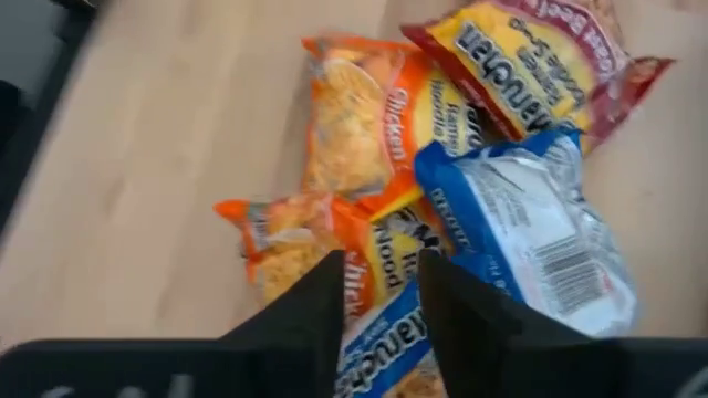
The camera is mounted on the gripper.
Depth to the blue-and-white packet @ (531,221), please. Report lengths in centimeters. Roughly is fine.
15 cm
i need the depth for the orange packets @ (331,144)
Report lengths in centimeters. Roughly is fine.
19 cm
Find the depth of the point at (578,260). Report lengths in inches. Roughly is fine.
6 in
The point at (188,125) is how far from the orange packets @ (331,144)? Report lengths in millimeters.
103 mm
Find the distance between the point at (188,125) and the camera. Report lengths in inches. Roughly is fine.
9 in
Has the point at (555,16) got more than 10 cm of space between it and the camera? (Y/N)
Y
